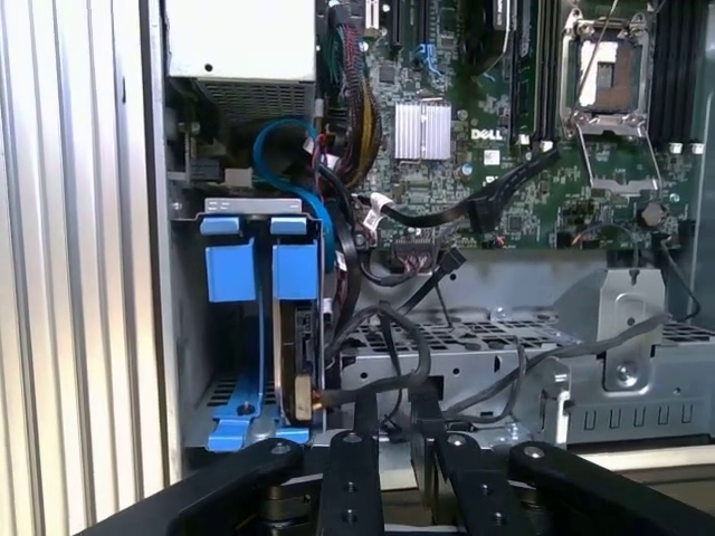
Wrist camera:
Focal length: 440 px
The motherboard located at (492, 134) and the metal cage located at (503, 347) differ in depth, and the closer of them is the metal cage.
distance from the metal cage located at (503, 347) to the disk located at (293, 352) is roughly 150 millimetres
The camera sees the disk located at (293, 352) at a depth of 219 millimetres.
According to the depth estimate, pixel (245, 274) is 207 millimetres from the camera.
